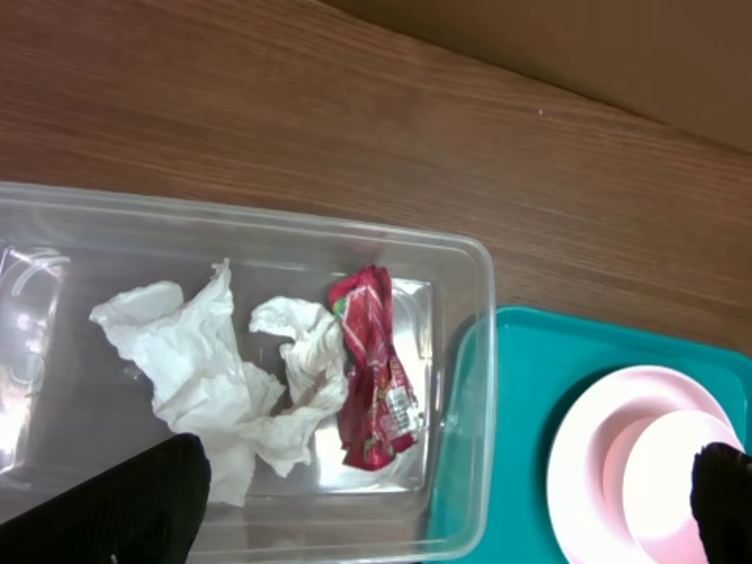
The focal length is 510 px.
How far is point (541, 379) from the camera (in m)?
0.42
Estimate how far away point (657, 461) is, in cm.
38.7
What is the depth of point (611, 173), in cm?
47.7
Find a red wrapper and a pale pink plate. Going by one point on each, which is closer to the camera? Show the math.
Red wrapper: pixel (376, 420), depth ~ 34.2 cm
Pale pink plate: pixel (641, 392), depth ~ 42.9 cm
Compare the depths: 34.2 < 42.9
Answer: red wrapper
